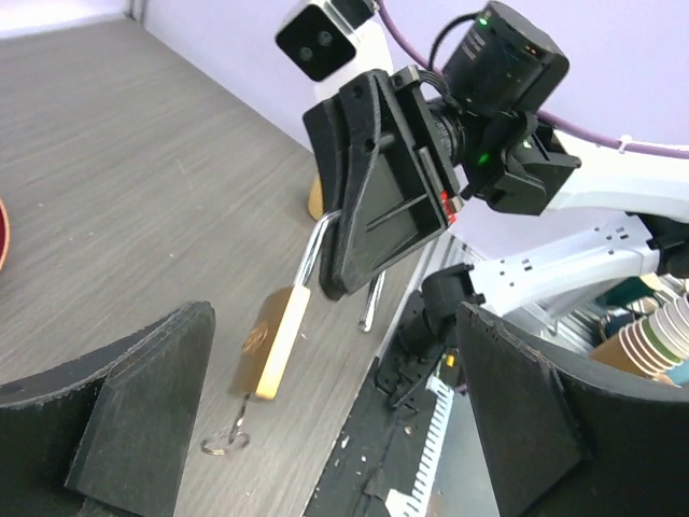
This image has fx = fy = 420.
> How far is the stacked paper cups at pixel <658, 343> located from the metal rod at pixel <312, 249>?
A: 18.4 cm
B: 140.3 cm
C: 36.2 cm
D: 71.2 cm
D: 71.2 cm
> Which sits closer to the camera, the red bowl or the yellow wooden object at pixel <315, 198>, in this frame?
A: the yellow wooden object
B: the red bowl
B: the red bowl
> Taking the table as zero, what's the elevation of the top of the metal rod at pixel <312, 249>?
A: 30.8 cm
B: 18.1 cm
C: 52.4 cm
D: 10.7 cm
A: 30.8 cm
